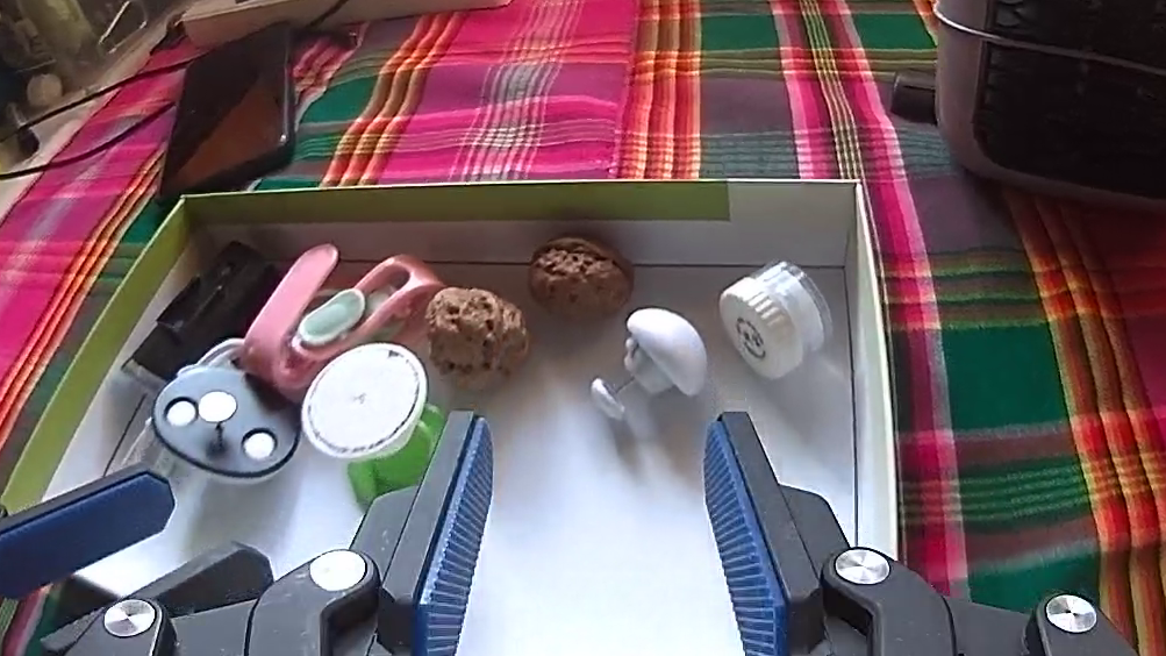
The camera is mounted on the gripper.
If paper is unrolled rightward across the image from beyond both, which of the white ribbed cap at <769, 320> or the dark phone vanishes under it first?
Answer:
the dark phone
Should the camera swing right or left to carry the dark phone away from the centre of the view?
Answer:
right
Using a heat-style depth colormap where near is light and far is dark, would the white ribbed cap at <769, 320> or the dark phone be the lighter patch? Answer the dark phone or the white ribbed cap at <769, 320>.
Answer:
the white ribbed cap
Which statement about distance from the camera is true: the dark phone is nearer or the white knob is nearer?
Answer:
the white knob is nearer
